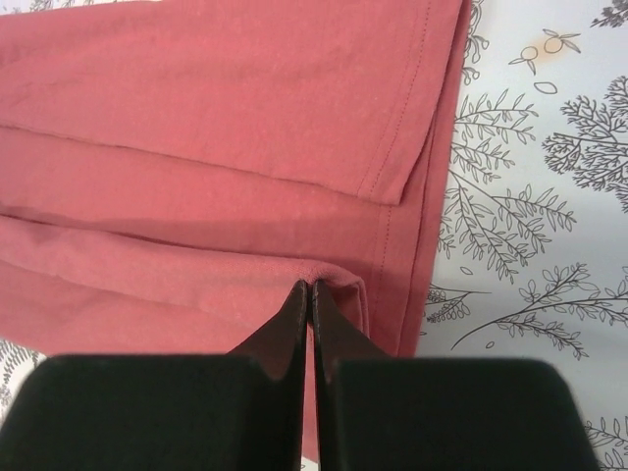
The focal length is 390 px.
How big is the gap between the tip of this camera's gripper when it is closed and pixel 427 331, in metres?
0.067

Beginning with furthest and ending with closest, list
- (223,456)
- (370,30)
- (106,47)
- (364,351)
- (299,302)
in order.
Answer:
(106,47), (370,30), (299,302), (364,351), (223,456)

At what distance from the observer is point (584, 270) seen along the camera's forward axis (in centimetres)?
15.5

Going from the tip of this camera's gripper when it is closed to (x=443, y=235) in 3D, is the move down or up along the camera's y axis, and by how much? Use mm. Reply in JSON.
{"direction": "up", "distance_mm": 21}

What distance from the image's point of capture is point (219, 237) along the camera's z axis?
0.226 meters

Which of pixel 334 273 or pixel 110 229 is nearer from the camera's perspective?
pixel 334 273

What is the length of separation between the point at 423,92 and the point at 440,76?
1.0 centimetres

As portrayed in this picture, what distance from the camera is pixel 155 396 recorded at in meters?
0.032

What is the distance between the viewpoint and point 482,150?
0.561 feet

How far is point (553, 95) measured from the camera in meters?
0.160

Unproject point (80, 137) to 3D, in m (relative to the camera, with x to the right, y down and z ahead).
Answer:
(-0.170, -0.074, 0.277)

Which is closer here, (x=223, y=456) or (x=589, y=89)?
(x=223, y=456)

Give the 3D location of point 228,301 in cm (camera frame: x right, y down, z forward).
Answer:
(-4.5, 3.2, 20.2)

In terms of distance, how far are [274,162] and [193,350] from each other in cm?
11.8

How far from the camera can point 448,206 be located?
177mm

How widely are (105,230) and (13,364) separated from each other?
0.535 feet

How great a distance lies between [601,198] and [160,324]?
0.768 ft

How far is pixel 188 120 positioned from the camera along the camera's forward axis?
0.776ft

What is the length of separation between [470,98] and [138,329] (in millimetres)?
227

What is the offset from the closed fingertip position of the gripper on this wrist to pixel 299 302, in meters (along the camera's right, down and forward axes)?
(-0.003, 0.000, -0.032)

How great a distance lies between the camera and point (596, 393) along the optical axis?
6.01 inches

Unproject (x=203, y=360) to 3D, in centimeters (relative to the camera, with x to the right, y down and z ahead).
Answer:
(-1.0, 1.1, 3.4)

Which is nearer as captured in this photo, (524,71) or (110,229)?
(524,71)

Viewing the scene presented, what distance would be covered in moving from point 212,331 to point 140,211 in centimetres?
9.6

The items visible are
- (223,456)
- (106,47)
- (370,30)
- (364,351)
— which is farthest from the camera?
(106,47)

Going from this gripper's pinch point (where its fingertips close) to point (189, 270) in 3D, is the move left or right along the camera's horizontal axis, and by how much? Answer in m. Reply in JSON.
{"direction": "left", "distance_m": 0.067}

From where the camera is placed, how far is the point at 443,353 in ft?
0.582
